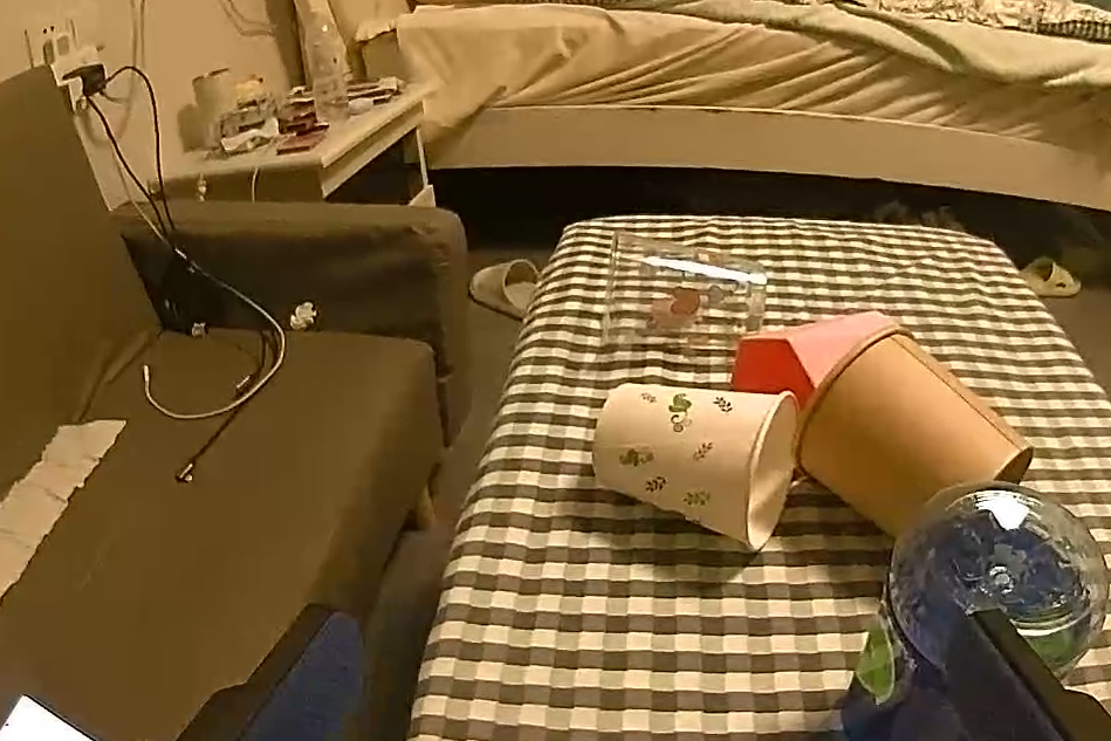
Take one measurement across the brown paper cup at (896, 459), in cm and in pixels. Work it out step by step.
Physical size ≈ 7.5 cm
Edge pixels: (854, 508), (962, 384)
Size in pixels = √((962 - 854)² + (508 - 384)²) = 164 px
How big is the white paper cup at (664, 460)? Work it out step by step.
Physical size ≈ 9.5 cm
Edge pixels: (593, 453), (792, 473)
Size in pixels = √((792 - 593)² + (473 - 453)²) = 200 px
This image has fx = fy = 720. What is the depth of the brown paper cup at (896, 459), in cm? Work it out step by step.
Distance from the camera = focal length · physical size / size in pixels = 720 · 7.5 / 164 = 32.9 cm
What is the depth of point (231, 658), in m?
0.500
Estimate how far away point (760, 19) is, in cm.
133.3
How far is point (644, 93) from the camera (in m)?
1.420
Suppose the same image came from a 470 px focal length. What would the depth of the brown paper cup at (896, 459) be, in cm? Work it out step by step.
Distance from the camera = focal length · physical size / size in pixels = 470 · 7.5 / 164 = 21.5 cm
